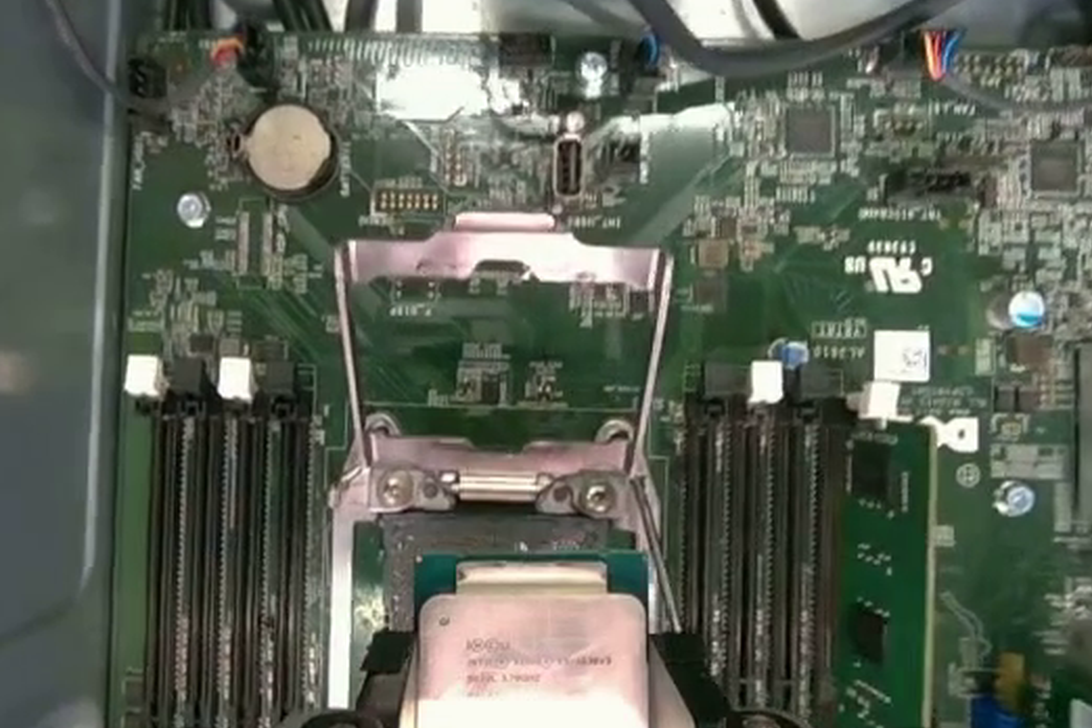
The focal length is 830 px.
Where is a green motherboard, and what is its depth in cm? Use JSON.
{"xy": [873, 291], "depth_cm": 19.5}
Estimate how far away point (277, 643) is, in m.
0.19
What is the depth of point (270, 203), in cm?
19.8
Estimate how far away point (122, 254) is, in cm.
19.8
